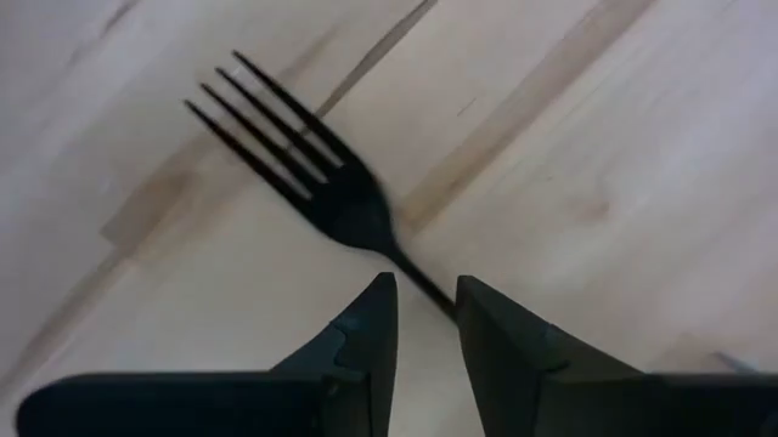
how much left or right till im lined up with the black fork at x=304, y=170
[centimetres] That's 3.5 centimetres left.
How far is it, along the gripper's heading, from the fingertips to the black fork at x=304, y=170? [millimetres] 14 millimetres in the pointing direction.
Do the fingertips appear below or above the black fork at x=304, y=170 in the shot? The fingertips appear below the black fork at x=304, y=170 in the shot.
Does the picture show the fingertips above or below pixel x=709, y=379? In the picture, the fingertips are above pixel x=709, y=379.
